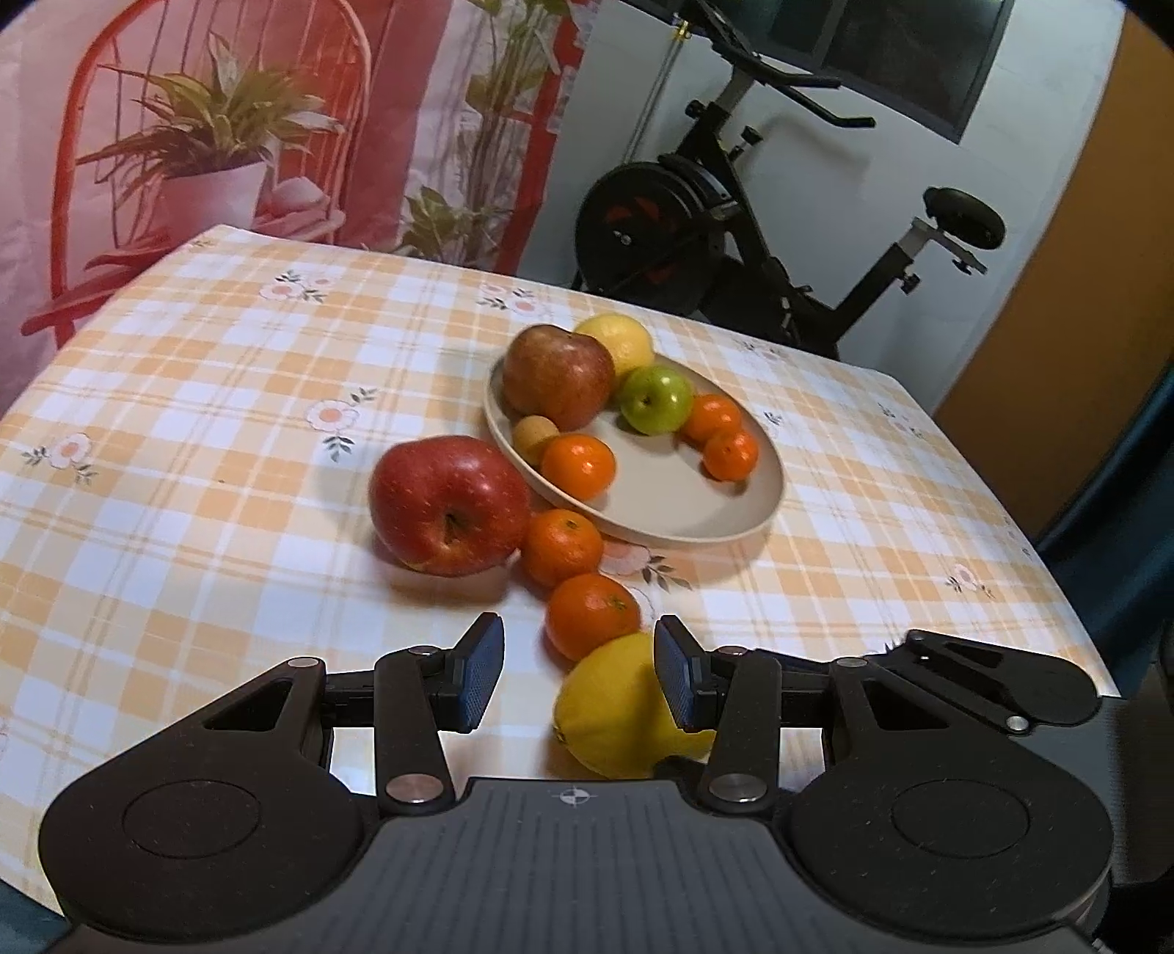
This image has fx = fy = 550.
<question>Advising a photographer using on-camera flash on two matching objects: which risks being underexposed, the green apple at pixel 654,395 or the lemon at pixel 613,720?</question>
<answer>the green apple</answer>
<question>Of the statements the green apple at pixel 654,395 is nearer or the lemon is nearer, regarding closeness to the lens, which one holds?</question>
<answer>the lemon is nearer</answer>
